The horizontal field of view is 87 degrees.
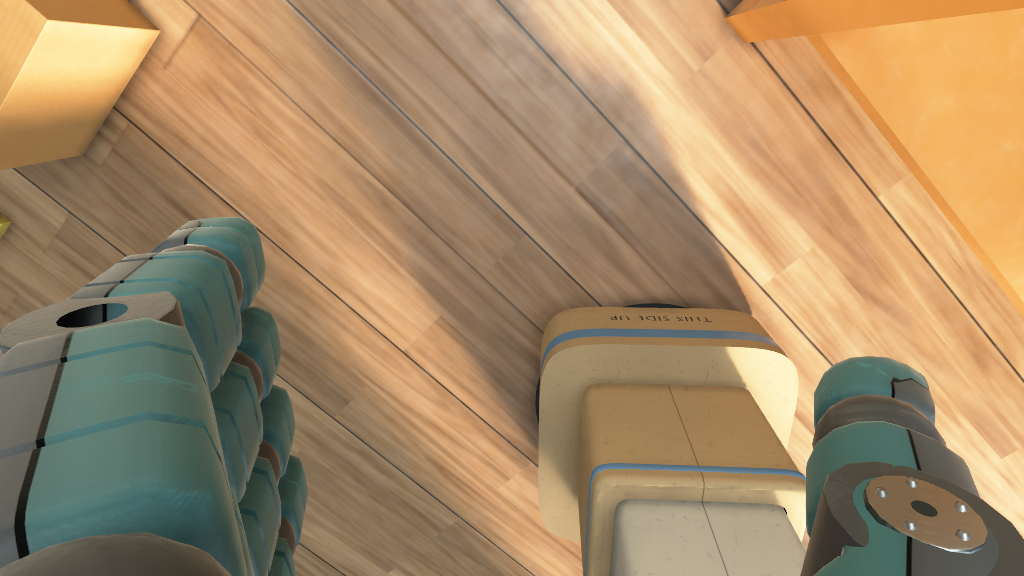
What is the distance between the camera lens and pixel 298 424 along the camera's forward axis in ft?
4.622

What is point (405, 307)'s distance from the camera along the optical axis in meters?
1.262

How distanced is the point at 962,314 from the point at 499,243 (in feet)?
3.337

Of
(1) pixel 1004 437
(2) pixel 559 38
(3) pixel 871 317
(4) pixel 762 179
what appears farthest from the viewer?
(1) pixel 1004 437

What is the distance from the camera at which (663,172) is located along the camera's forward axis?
1.110 m

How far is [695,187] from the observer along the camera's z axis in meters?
1.117

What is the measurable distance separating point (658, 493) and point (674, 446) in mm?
95

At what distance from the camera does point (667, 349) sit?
1040 millimetres

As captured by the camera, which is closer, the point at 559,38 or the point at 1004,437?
the point at 559,38

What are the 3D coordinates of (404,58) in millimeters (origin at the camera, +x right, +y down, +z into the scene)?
(-209, -447, 1060)

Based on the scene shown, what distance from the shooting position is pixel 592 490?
846mm

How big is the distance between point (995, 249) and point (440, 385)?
1094 millimetres

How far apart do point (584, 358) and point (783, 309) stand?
49.0 centimetres

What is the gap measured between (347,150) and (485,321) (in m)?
0.478

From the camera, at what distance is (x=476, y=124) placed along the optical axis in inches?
43.24

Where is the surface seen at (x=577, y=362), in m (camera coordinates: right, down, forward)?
(0.128, 0.146, 1.063)

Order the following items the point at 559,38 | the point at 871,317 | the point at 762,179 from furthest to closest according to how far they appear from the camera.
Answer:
the point at 871,317, the point at 762,179, the point at 559,38

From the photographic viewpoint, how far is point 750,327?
3.672 feet

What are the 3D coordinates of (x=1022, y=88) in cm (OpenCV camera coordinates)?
(72.2, -28.2, 77.0)

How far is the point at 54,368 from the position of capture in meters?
0.071

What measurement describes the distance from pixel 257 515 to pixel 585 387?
38.78 inches

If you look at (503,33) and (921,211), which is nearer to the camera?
(503,33)
